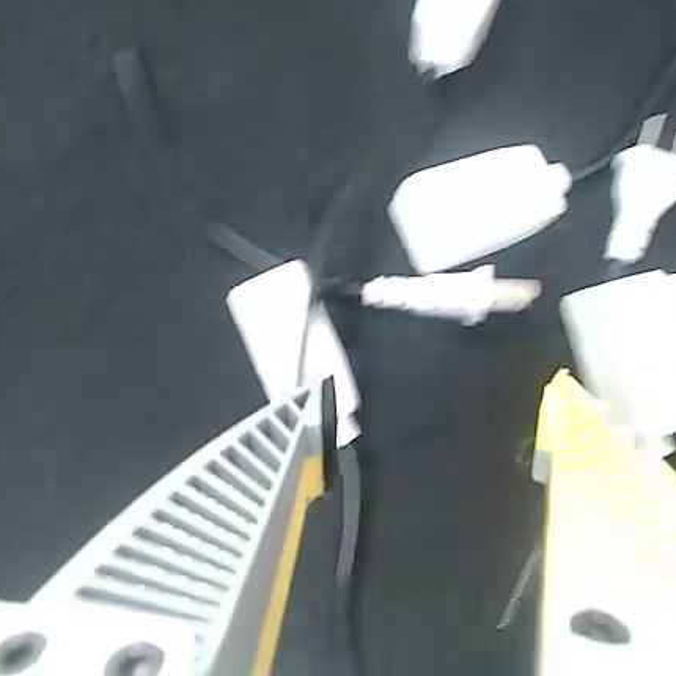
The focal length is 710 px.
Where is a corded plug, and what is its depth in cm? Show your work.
Position in the image: (654, 173)
Edges: (613, 167), (672, 206)
Size in pixels = √((672 - 613)² + (206 - 167)²) = 71 px
True size ≈ 2.5 cm
Depth = focal length · true size / size in pixels = 710 · 2.5 / 71 = 25.0 cm
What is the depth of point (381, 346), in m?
0.241
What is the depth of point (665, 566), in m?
0.082
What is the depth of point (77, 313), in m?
0.234
